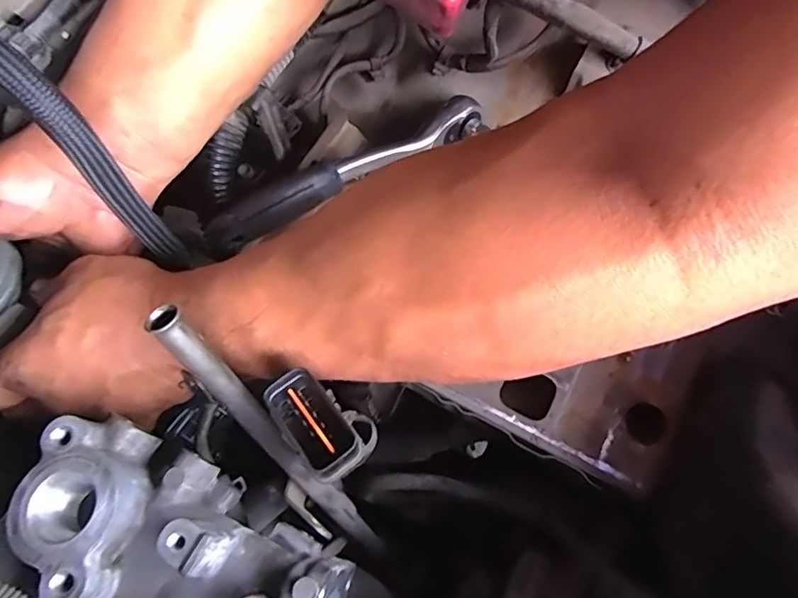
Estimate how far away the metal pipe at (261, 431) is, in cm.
26.8
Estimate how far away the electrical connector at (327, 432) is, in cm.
21.9
